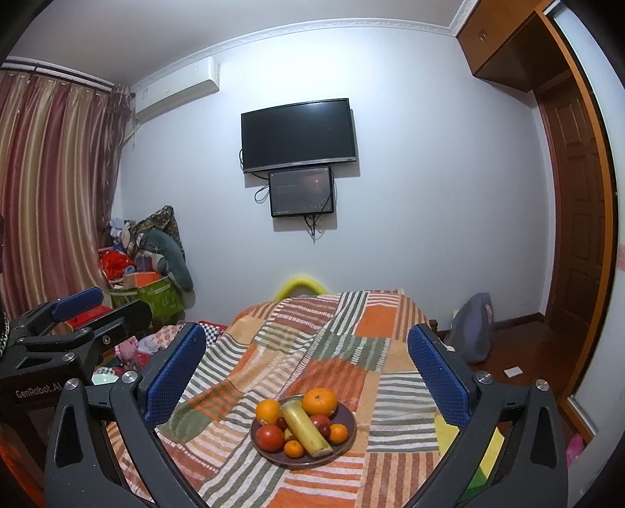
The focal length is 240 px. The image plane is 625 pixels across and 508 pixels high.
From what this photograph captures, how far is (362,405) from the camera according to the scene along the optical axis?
1.374ft

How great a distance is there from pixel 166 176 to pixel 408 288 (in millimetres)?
1994

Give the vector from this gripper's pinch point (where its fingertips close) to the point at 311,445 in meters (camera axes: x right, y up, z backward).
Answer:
(0.009, -0.249, -0.159)

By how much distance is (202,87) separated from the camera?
1374 millimetres

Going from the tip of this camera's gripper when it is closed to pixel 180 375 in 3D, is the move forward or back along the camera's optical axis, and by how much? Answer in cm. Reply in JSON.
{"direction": "back", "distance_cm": 4.3}

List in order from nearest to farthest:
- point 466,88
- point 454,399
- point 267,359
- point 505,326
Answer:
point 454,399
point 267,359
point 466,88
point 505,326

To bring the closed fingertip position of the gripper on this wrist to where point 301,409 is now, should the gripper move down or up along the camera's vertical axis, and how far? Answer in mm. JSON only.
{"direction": "down", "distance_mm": 216}

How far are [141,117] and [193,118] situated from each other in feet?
2.123

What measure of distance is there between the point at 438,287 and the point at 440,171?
2.543ft

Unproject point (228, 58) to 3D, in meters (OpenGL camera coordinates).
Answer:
(-0.615, 1.611, -1.367)

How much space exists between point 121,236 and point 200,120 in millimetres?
1106

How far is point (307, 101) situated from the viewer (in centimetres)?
134.1

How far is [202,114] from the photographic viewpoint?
1.493 meters

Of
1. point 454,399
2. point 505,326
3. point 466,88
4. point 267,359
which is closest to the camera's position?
point 454,399

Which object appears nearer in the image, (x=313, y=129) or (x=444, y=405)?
(x=444, y=405)

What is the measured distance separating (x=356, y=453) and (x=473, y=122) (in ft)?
6.294

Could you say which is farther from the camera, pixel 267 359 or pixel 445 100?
pixel 445 100

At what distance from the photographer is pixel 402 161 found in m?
1.358

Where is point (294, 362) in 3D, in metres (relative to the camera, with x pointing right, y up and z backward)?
(-0.028, -0.266, -0.580)

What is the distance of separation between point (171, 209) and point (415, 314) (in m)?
1.724

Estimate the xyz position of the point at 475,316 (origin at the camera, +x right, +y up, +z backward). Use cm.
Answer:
(107.1, -36.3, -121.2)

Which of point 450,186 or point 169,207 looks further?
point 169,207

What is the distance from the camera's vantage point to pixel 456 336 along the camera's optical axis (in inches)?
50.70

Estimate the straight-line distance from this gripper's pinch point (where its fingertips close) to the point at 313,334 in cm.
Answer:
63.6

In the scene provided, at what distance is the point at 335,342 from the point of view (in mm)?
671

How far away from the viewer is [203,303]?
176.9cm

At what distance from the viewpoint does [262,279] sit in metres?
1.648
